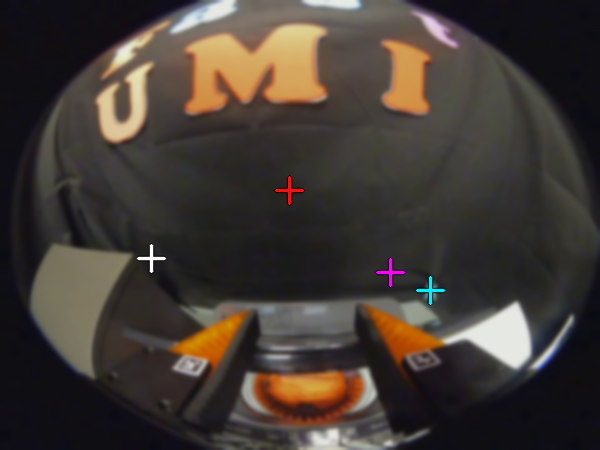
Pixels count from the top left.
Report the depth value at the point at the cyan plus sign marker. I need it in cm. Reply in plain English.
The estimated depth of the point at the cyan plus sign marker from the camera is 97.7 centimetres.
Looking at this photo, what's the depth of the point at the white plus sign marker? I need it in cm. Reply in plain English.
The distance from the camera to the point at the white plus sign marker is 74.2 centimetres.
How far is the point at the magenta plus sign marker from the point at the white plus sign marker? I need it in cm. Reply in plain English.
The point at the white plus sign marker lies at a distance from the point at the magenta plus sign marker of about 114.4 centimetres.
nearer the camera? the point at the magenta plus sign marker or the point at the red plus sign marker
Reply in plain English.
Out of the point at the magenta plus sign marker and the point at the red plus sign marker, closest to the camera is the point at the red plus sign marker.
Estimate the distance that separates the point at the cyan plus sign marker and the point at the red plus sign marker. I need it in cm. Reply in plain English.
Taking depth into account, the point at the cyan plus sign marker and the point at the red plus sign marker are 108.7 centimetres apart.
